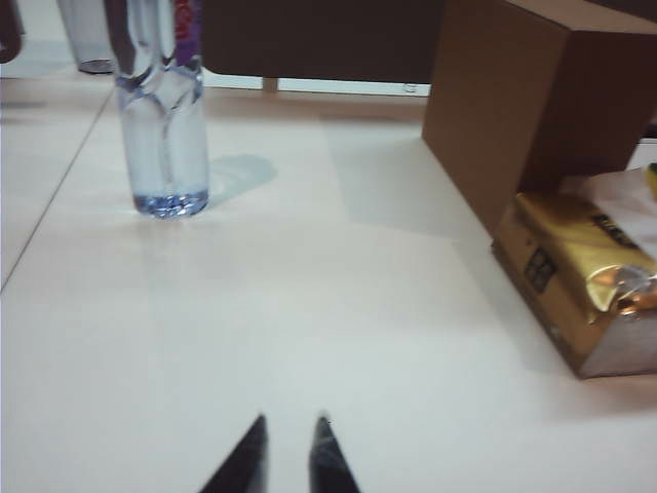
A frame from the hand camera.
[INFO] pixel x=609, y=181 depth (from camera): 36.3 cm
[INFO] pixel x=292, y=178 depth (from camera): 47.0 cm
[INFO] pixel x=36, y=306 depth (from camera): 29.8 cm
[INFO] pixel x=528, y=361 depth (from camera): 30.2 cm
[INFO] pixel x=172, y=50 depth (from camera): 31.6 cm
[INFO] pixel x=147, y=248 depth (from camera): 35.6 cm
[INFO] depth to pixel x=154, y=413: 24.6 cm
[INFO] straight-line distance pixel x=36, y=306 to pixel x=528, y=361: 31.6 cm
